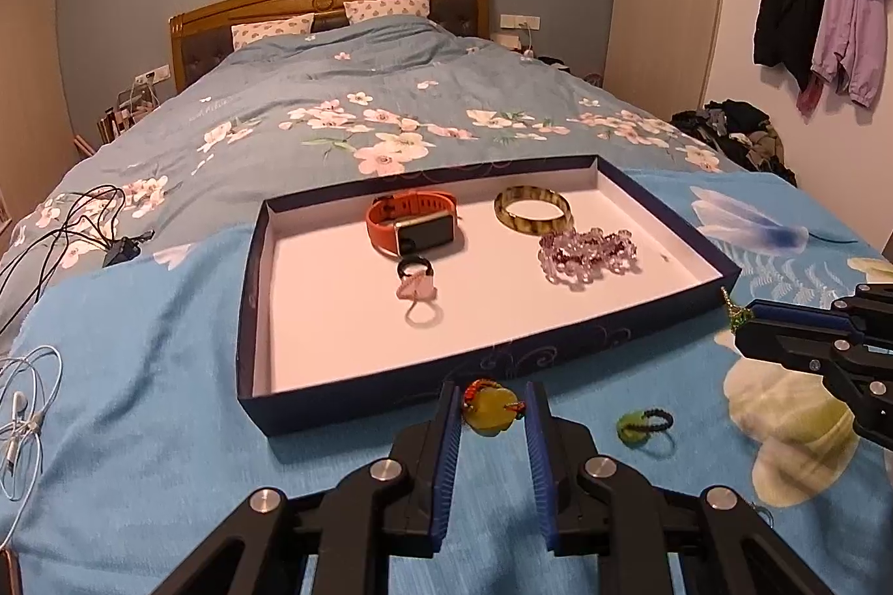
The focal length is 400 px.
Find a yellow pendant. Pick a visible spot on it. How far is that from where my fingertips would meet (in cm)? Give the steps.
Where the fingertips would meet: pixel (489, 395), depth ≈ 13.1 cm
Yellow pendant: pixel (488, 409), depth ≈ 12.1 cm
Ahead = object depth − fingertip depth = 12.1 − 13.1 = -1.0 cm
Right of the fingertips ≈ -0.1 cm
Down from the fingertips ≈ 0.2 cm
Distance = √(ahead² + right² + down²) = √((-1.0)² + (-0.1)² + 0.2²) = 1.0 cm
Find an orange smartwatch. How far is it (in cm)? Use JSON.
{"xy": [415, 229], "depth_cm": 25.8}
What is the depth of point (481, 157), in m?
0.562
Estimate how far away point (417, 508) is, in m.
0.072
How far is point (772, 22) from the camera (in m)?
1.024
